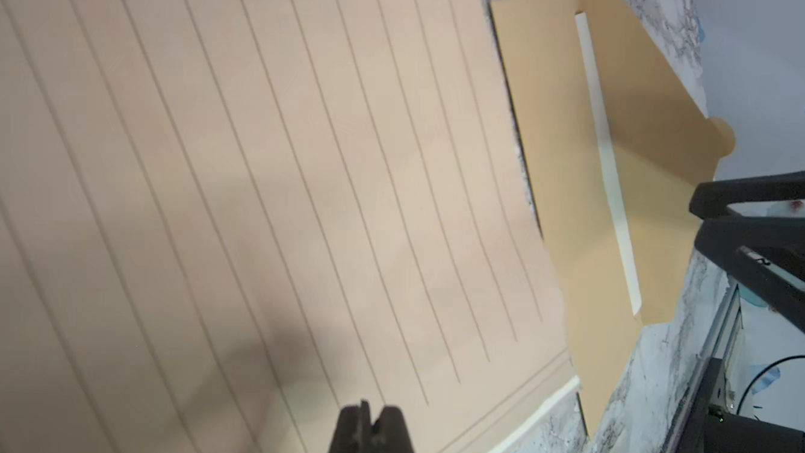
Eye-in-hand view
- Which way and how far, on each of its three axes, should the hand travel to reach the paper seen at <153, 137>, in mm?
- Along the gripper's own axes, the paper seen at <153, 137> is offset from the fingertips by 45 mm to the left, 59 mm up and 21 mm forward.
